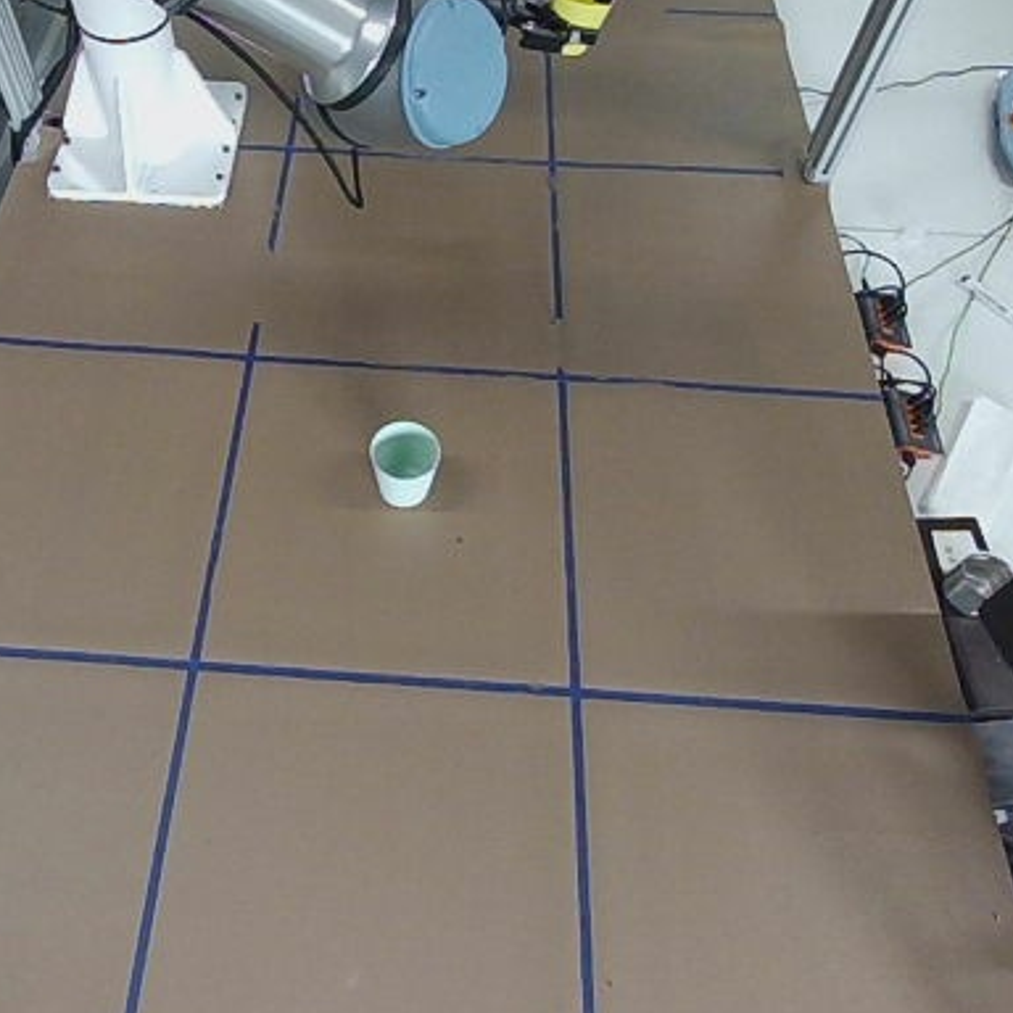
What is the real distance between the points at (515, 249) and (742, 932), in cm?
85.3
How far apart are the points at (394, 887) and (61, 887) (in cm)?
30.9
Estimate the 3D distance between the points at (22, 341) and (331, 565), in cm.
51.9
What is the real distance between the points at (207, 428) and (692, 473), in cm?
58.8
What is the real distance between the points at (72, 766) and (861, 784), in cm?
77.8
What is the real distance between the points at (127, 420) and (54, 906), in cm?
53.3
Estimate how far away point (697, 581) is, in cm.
108.2
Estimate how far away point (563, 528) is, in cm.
111.6
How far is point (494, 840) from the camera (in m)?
0.929
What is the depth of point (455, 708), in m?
1.000
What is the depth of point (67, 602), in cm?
106.3
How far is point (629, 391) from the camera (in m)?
1.229
